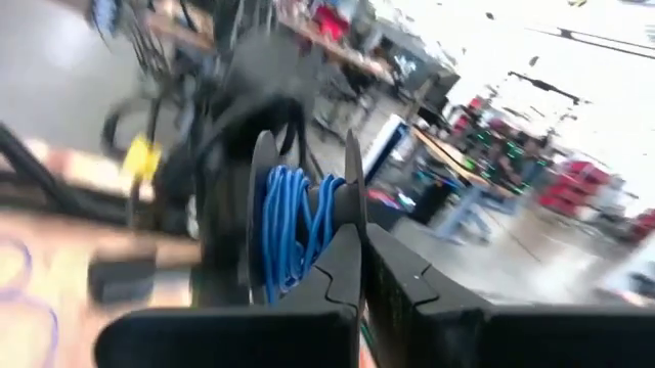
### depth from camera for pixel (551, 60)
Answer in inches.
161.0

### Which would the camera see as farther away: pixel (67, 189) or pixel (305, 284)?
pixel (67, 189)

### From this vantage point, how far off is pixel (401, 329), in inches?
2.4

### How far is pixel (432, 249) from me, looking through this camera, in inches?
116.6

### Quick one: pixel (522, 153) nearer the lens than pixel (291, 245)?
No.

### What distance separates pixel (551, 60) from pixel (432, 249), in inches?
120.6

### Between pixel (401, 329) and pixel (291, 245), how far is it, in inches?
2.6

